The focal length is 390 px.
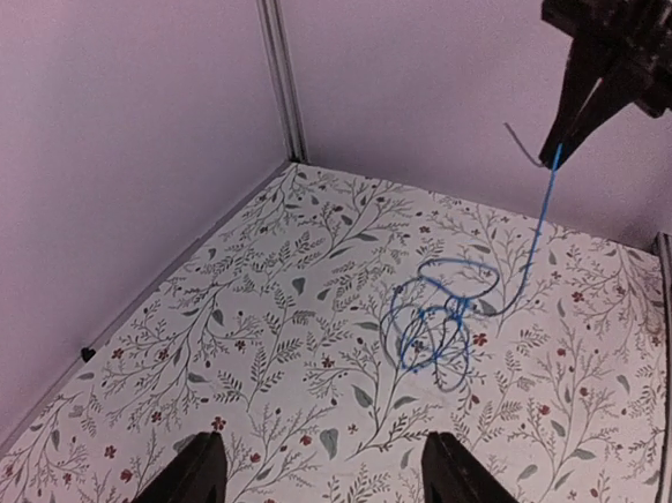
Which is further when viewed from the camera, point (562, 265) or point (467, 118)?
point (467, 118)

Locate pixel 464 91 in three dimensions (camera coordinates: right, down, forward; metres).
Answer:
(0.208, -0.257, 0.576)

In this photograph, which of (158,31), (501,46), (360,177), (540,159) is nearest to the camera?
(540,159)

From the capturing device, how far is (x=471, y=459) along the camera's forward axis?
7.6 cm

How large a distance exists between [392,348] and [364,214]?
10.16 inches

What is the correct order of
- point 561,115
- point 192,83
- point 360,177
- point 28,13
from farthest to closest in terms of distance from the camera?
1. point 360,177
2. point 192,83
3. point 28,13
4. point 561,115

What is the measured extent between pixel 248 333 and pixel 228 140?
0.357m

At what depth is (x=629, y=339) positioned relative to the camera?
0.399 meters

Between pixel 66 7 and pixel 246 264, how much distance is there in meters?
0.439

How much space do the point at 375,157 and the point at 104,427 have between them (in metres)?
0.646

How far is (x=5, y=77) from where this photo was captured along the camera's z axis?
299 mm

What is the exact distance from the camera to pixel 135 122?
482 mm

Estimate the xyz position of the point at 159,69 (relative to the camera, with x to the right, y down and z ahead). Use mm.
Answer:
(-252, -263, 487)

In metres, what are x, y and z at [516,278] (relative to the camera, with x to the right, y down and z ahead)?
(0.247, 0.037, 0.500)

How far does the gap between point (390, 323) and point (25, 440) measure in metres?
0.516

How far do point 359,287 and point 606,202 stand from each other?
448 millimetres

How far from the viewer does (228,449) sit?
370 mm

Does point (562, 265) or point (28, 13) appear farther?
point (562, 265)

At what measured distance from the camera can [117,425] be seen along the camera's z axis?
1.282 feet

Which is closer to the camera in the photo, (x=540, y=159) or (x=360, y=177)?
(x=540, y=159)

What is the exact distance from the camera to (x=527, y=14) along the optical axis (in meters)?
0.444

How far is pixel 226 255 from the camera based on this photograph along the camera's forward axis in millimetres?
595

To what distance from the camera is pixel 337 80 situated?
26.56 inches
